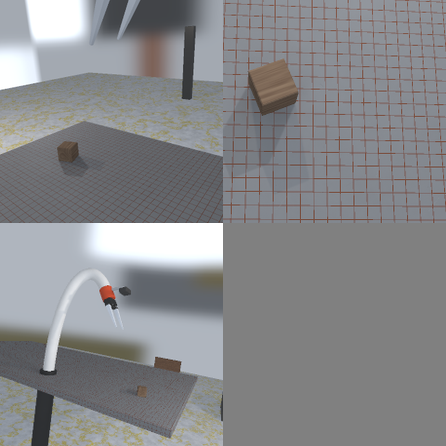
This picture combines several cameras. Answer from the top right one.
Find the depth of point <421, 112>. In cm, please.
~50.5 centimeters
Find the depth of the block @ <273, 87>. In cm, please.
~44.2 centimeters
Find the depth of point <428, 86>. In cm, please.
~51.5 centimeters
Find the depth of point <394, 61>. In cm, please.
~51.7 centimeters
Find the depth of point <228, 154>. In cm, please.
~45.4 centimeters
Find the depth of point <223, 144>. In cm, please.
~45.6 centimeters
